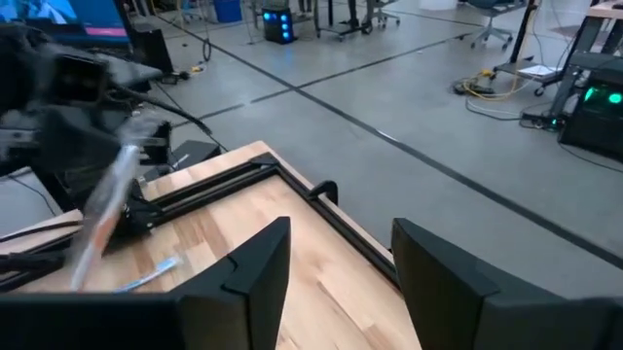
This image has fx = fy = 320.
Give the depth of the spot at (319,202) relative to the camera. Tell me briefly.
The depth of the spot at (319,202) is 0.7 meters.
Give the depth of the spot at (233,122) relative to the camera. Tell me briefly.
The depth of the spot at (233,122) is 3.0 meters.
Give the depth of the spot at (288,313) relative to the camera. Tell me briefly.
The depth of the spot at (288,313) is 0.5 meters.
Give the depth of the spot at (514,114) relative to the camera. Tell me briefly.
The depth of the spot at (514,114) is 2.9 meters.
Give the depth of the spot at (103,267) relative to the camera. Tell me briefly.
The depth of the spot at (103,267) is 0.6 meters.
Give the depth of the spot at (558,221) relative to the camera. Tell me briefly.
The depth of the spot at (558,221) is 1.8 meters.
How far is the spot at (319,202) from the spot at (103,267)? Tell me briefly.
As the crow flies, the spot at (319,202) to the spot at (103,267) is 0.4 meters.
